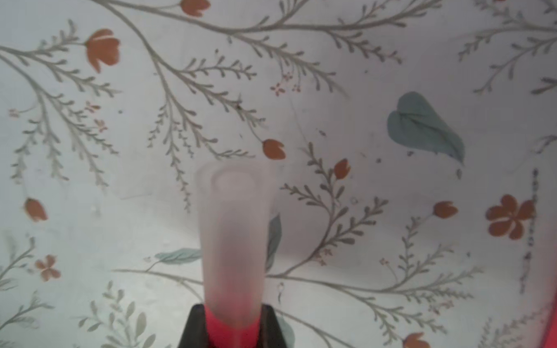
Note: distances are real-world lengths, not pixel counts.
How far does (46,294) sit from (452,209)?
18.0 cm

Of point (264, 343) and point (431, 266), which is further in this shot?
point (431, 266)

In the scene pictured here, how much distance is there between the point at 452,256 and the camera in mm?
124

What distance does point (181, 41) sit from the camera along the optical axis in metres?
0.104

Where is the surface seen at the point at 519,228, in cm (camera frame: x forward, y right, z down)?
(12.3, 9.0, 1.9)

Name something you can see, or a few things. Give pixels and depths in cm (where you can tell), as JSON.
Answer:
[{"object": "pink-red pen", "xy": [232, 339], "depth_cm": 7.7}, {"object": "translucent pen cap", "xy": [234, 231]}]

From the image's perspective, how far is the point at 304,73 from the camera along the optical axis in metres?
0.109

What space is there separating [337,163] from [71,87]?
11.5 cm

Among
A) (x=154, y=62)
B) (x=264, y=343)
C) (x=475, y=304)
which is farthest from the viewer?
(x=475, y=304)

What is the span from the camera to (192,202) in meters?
0.114

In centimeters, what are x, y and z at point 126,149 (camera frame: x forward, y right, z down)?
(10.9, -6.5, -1.0)

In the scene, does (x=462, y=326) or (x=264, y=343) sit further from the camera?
(x=462, y=326)

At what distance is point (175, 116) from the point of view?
10.8 cm

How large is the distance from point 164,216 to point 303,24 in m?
0.092

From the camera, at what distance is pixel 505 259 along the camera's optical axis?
4.92 inches

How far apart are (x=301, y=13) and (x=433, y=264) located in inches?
4.19

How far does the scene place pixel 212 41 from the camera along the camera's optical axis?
0.105 metres

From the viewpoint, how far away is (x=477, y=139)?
0.384ft
